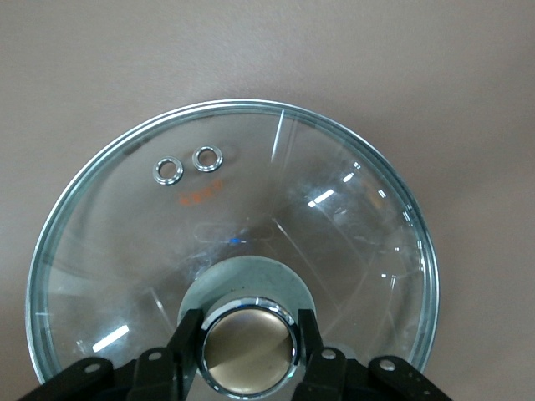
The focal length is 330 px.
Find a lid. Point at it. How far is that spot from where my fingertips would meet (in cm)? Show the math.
Where the fingertips would meet: pixel (249, 326), depth ≈ 16.4 cm
Lid: pixel (212, 183), depth ≈ 19.0 cm
Ahead = object depth - fingertip depth = 19.0 - 16.4 = 2.6 cm
Right of the fingertips ≈ -2.3 cm
Down from the fingertips ≈ -7.4 cm
Straight-line distance = sqrt(ahead^2 + right^2 + down^2) = sqrt(2.6^2 + (-2.3)^2 + (-7.4)^2) = 8.2 cm
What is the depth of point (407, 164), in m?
0.21
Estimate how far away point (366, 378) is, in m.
0.11
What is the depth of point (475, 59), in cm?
19.3
